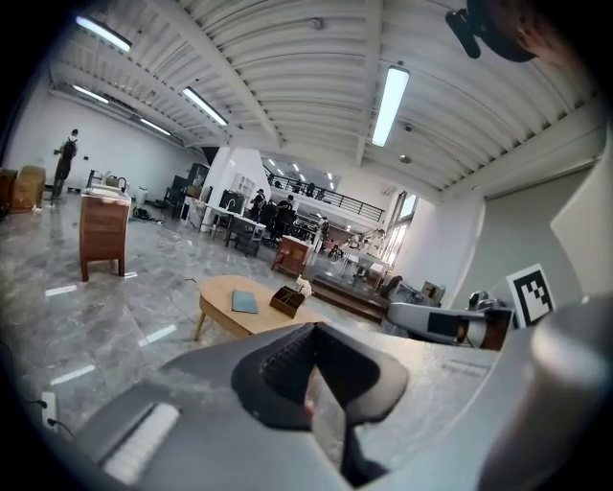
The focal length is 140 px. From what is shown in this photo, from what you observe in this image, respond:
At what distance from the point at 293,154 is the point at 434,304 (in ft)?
12.390

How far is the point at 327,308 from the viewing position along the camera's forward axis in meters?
2.145

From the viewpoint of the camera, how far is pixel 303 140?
106.42 inches

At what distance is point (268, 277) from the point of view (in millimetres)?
2443

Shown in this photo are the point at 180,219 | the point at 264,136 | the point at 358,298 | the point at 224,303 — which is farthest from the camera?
the point at 180,219

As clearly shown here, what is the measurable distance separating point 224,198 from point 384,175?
402.1 centimetres

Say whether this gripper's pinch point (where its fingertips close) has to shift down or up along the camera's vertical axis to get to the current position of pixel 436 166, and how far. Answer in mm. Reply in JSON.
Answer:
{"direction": "up", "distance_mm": 1401}

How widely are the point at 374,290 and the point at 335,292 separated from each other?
4.166 feet

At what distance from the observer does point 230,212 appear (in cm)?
318.7

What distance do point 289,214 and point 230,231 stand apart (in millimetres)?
1570

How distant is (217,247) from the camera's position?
2793 millimetres

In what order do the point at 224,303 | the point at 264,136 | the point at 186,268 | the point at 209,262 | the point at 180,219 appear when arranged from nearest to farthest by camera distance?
the point at 224,303 < the point at 186,268 < the point at 209,262 < the point at 264,136 < the point at 180,219

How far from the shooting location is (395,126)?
1436mm

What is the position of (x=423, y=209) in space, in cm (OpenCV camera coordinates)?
(281.7, -100.7, 301.2)

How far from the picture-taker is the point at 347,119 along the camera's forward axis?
1.716 m

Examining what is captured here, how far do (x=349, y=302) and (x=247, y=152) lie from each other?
192.51 inches

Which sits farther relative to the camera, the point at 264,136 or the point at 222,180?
the point at 222,180

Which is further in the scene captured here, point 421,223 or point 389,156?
point 421,223

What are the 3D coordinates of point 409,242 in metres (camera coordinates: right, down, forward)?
(2.556, -0.197, 3.338)

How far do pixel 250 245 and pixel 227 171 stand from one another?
2.334m

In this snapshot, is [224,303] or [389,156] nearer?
[224,303]

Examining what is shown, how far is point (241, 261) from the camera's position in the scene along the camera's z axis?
8.727 ft

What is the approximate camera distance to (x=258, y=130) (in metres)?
2.673

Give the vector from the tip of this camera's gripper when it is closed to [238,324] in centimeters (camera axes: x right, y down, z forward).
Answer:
(-37.7, 33.0, 53.4)

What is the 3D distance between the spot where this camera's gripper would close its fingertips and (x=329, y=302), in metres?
2.422

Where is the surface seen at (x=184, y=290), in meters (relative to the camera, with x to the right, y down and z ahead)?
(-1.327, 0.423, 1.195)

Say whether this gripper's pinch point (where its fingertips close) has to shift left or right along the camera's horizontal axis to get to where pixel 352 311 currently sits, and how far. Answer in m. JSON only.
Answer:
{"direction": "right", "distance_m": 0.693}
